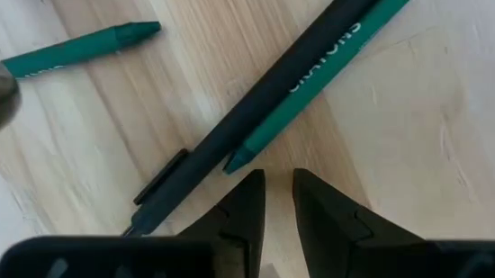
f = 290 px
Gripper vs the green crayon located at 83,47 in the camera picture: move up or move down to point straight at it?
up
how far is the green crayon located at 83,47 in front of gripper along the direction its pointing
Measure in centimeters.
1.0
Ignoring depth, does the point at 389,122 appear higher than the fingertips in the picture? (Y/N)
Y
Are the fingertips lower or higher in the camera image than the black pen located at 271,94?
lower
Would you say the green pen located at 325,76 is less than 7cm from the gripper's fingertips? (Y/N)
Y
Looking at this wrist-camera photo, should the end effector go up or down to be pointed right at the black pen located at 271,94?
up
